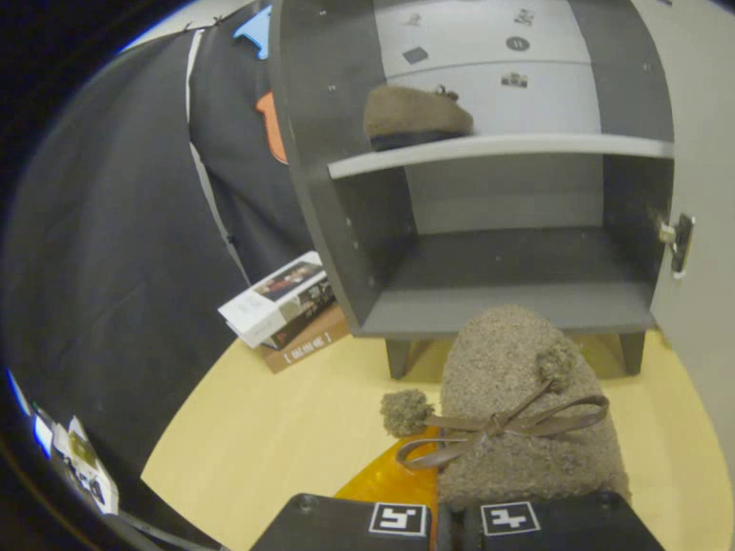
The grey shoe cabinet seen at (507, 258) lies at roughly 40.9 cm from the camera.
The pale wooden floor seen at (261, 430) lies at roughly 39.5 cm from the camera.
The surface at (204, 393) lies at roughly 52.0 cm from the camera.
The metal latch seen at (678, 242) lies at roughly 15.8 cm from the camera.
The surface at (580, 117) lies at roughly 35.1 cm from the camera.
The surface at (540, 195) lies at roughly 44.8 cm from the camera.
